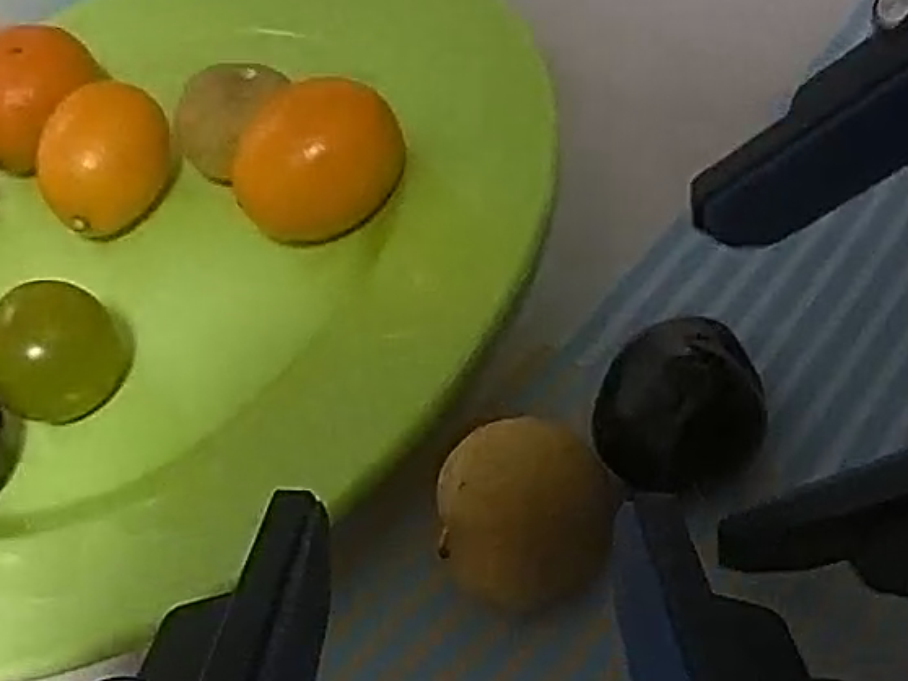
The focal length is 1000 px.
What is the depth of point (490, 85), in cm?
20.6
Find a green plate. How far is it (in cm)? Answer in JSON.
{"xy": [279, 369], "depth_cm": 18.4}
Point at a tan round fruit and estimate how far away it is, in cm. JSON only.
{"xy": [523, 494], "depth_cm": 13.4}
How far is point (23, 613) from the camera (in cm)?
14.5
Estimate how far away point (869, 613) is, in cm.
12.8
